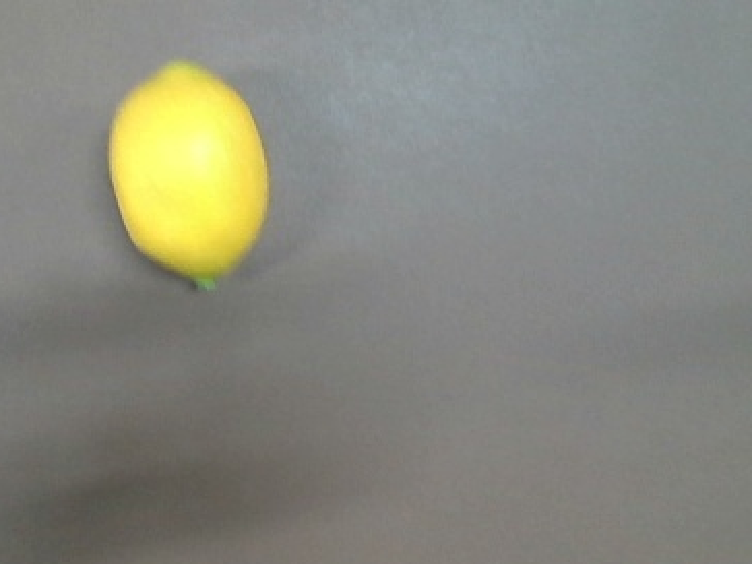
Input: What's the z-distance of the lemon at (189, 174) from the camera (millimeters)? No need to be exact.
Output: 300 mm
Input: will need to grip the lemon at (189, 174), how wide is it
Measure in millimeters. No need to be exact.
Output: 60 mm
